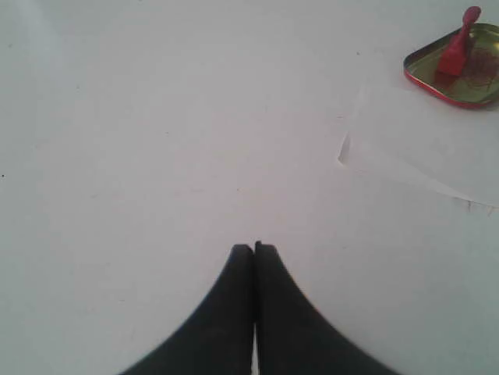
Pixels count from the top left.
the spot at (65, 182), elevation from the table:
0.0 cm.
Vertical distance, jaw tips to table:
10.3 cm.
